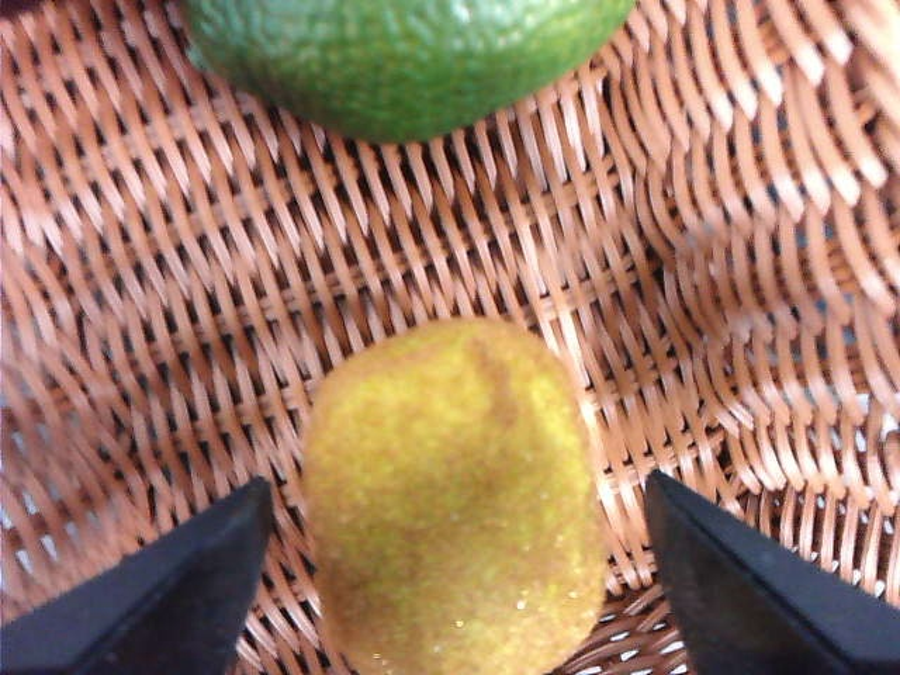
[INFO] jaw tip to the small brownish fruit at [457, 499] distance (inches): 0.9
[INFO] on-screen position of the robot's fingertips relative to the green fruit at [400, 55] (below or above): below
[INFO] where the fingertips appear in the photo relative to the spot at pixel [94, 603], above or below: above
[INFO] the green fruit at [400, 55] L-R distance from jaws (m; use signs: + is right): -0.010
